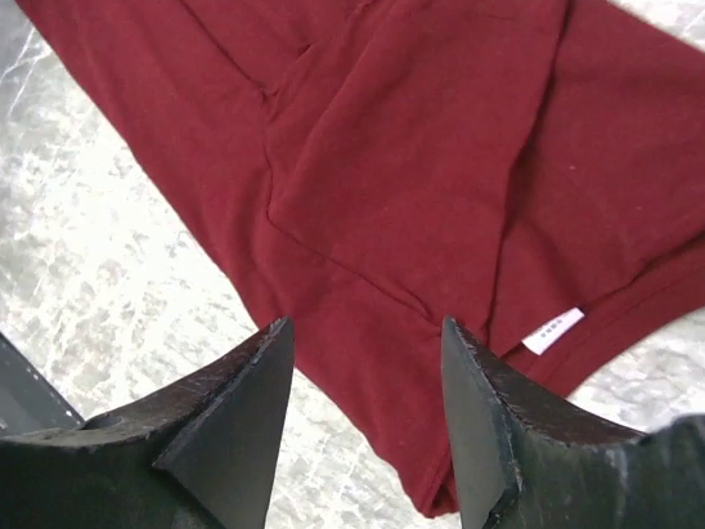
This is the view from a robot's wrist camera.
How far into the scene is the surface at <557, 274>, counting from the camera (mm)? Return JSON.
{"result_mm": 243}
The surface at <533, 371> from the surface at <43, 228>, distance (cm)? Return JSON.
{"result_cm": 41.8}
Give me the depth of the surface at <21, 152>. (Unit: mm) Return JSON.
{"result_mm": 460}
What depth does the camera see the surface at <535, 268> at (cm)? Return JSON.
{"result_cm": 24.7}
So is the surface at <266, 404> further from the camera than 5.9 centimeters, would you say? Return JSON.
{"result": true}
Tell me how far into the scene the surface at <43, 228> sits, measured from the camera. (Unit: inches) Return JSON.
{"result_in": 17.7}
